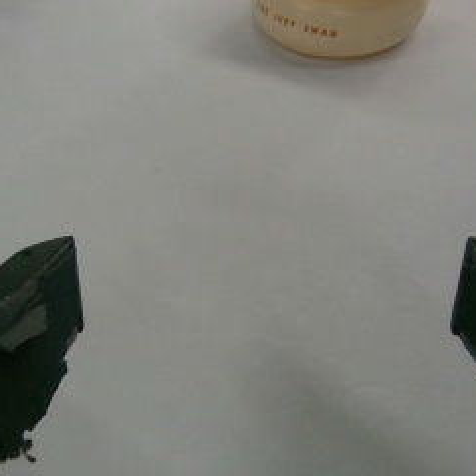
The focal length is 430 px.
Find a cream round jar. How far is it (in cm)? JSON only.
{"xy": [342, 24], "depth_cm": 22.3}
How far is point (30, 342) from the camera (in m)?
0.07
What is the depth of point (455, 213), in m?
0.18
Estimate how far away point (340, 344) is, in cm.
14.6
